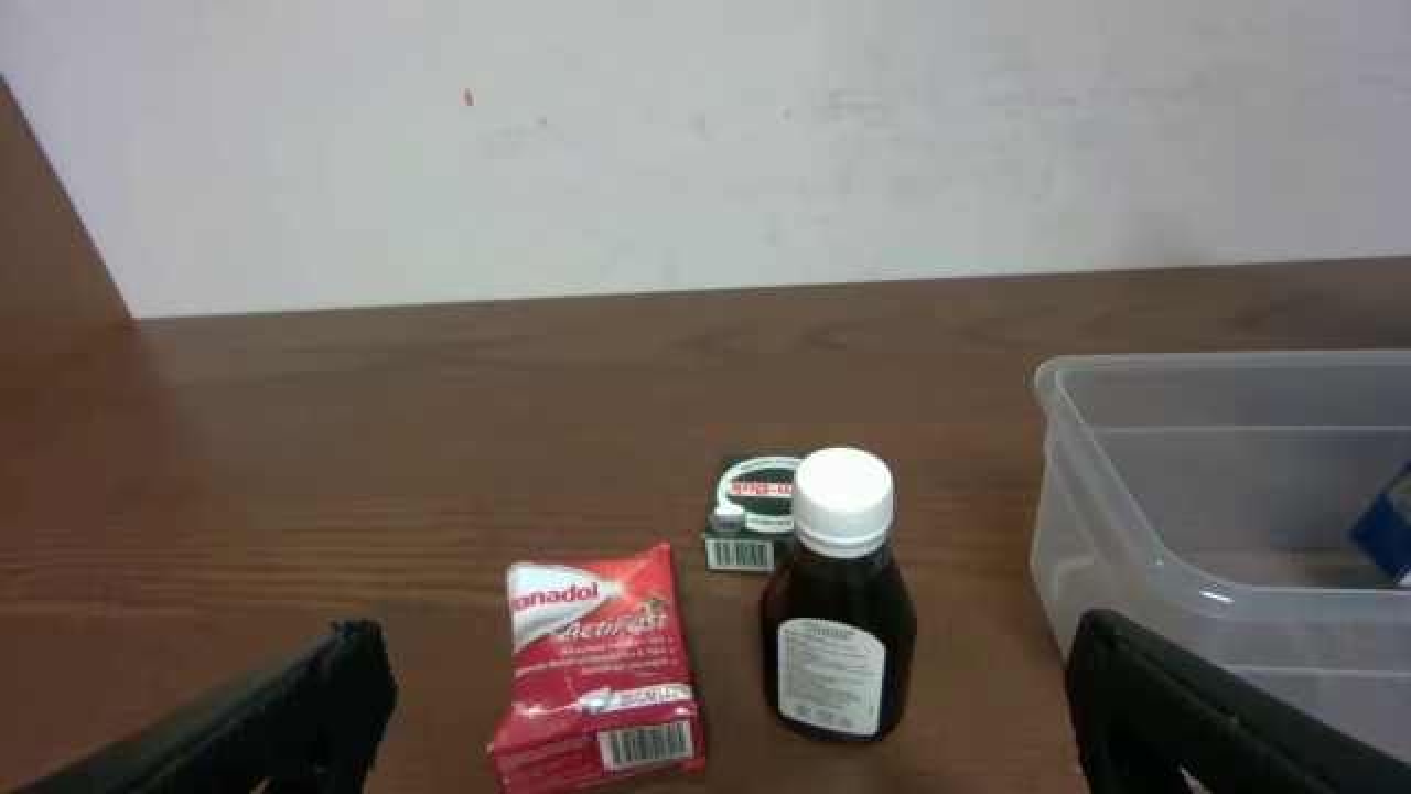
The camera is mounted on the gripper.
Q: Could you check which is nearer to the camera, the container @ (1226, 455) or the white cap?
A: the white cap
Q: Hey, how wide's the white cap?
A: approximately 1.1 in
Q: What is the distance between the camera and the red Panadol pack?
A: approximately 9.3 in
